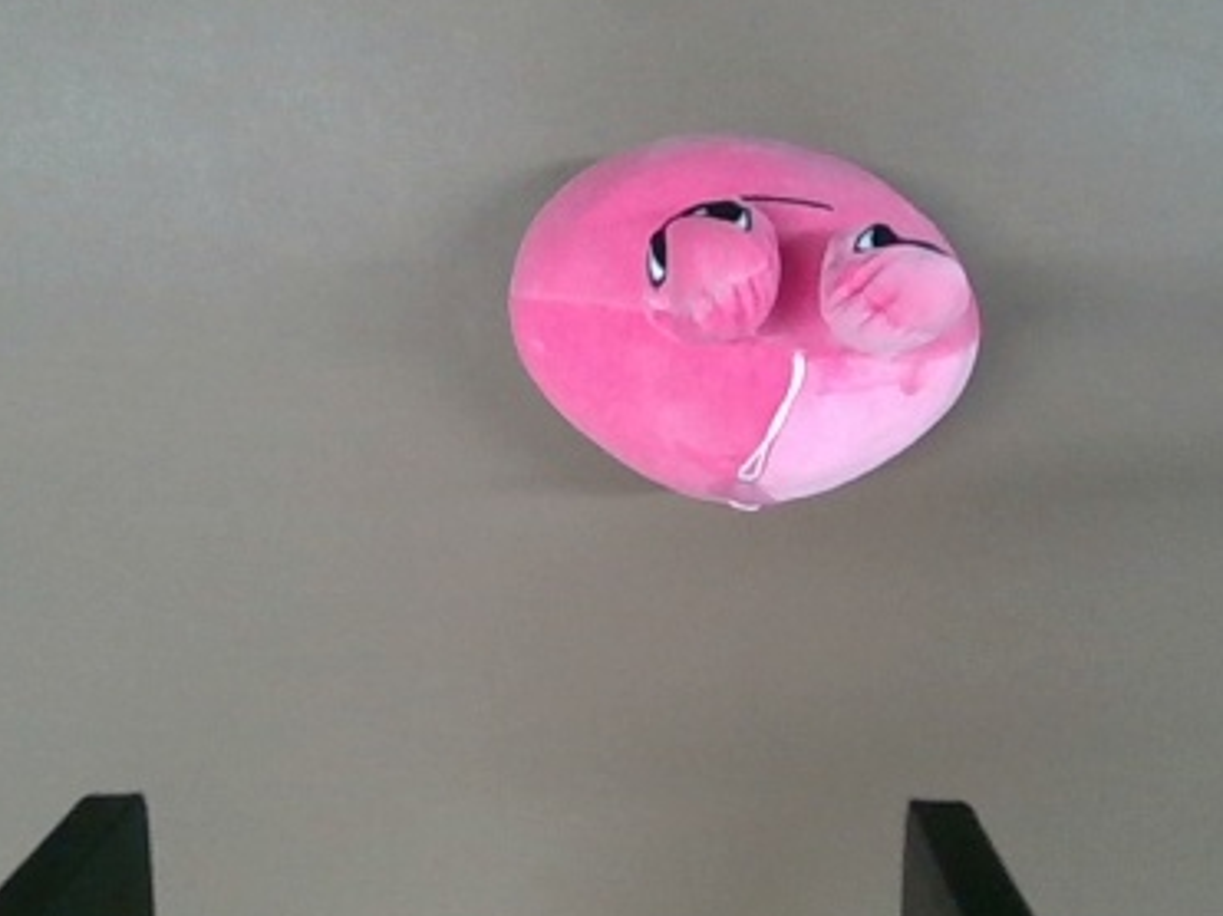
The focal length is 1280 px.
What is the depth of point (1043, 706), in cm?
63.5
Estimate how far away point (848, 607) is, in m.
0.627
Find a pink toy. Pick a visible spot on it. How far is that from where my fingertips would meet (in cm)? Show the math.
Where the fingertips would meet: pixel (526, 875), depth ~ 16.4 cm
Pink toy: pixel (740, 311), depth ~ 40.9 cm
Ahead = object depth - fingertip depth = 40.9 - 16.4 = 24.5 cm
Right of the fingertips ~ 5.3 cm
Down from the fingertips ~ -8.8 cm
Distance = sqrt(ahead**2 + right**2 + down**2) = sqrt(24.5**2 + 5.3**2 + (-8.8)**2) = 26.6 cm
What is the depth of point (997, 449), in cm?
61.4
